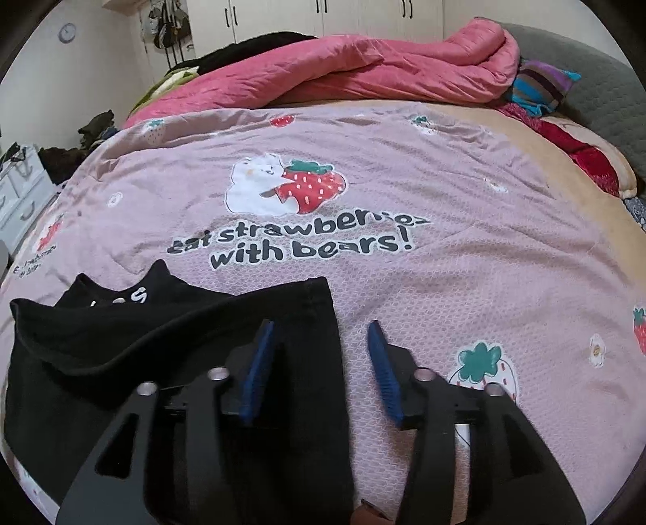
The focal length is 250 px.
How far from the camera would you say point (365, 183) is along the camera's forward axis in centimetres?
26.4

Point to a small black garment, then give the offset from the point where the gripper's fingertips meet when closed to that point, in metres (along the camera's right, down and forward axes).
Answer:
(120, 363), offset (-0.123, 0.024, -0.024)

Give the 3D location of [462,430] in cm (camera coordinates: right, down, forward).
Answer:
(8.2, 9.7, 10.3)

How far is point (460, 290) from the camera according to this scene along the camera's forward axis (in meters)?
0.166

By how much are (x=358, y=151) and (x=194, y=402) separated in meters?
0.341

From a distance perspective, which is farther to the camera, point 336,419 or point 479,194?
point 479,194

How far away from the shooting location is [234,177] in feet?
0.986

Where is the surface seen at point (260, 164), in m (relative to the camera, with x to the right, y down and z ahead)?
(-0.083, -0.138, 0.315)

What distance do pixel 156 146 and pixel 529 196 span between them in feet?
2.248

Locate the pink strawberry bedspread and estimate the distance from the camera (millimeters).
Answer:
[444, 282], 172 millimeters

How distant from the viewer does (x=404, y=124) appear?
15.22 inches

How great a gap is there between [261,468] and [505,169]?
45.7cm

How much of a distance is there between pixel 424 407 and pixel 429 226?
181 millimetres

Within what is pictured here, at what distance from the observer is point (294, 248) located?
0.208 meters

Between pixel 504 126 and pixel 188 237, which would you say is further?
pixel 504 126

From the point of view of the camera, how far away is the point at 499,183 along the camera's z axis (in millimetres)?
261

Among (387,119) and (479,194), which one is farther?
(387,119)

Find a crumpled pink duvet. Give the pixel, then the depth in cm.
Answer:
[363,68], 57.6 cm

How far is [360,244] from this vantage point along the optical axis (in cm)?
20.4

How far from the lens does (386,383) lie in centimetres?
8.3
